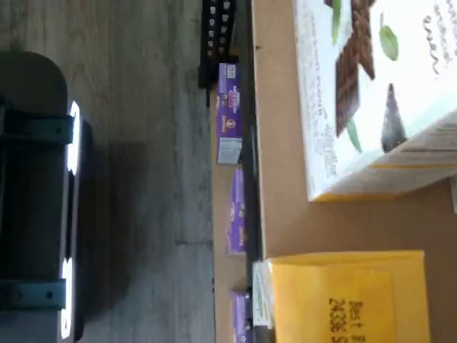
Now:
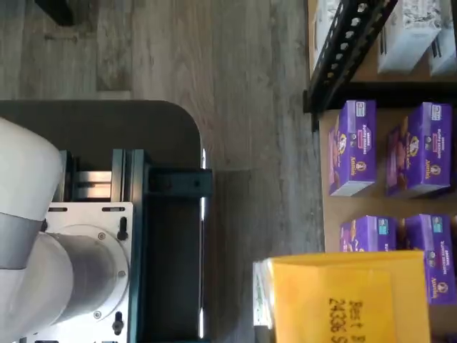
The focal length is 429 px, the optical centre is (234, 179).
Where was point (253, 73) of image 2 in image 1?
[149, 49]
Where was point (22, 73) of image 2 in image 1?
out of view
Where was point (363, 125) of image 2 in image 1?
[234, 86]
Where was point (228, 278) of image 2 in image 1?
[120, 247]
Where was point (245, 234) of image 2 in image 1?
[138, 204]
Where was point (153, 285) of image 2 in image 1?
[11, 232]
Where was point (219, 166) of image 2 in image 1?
[113, 137]
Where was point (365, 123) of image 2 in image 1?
[235, 84]
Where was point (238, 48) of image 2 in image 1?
[135, 24]
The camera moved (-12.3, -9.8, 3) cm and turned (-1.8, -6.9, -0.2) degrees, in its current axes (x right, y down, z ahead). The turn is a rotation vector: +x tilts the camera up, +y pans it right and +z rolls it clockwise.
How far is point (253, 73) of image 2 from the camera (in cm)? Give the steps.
Match in image 1: (149, 49)
Lens distortion: small
Corrected for the turn = (149, 49) rotated by (1.8, 6.9, 0.2) degrees = (202, 36)
Parallax in x = 202 - 253 = -51 px
Pixels from centre = 202 - 234 = -32 px
Depth = (focal length * move right - pixels from centre * move ahead) / parallax = (429 * (-12.3) - (-32) * 3) / (-51) = (-5276.7 - (-96)) / (-51) = -5180.7 / (-51) = 101.6 cm
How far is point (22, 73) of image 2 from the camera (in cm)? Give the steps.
Match in image 1: out of view, so can't triangulate
Depth by eye: about 105.5 cm
